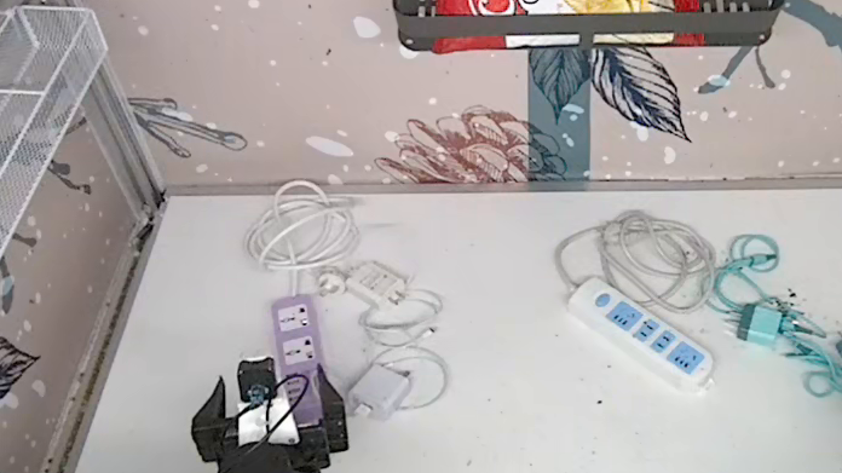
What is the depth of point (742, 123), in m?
1.235
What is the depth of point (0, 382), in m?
0.952
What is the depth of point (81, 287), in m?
1.151
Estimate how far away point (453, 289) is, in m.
1.124
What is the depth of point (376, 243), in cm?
118.8
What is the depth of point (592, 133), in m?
1.240
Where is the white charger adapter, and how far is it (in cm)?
(378, 277), 111.1 cm
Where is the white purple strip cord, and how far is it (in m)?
(312, 230), 1.187 m
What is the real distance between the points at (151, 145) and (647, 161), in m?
0.704
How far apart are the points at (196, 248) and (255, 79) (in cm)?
24.2
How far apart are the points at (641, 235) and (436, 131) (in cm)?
32.5
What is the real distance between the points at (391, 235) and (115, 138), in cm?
39.5
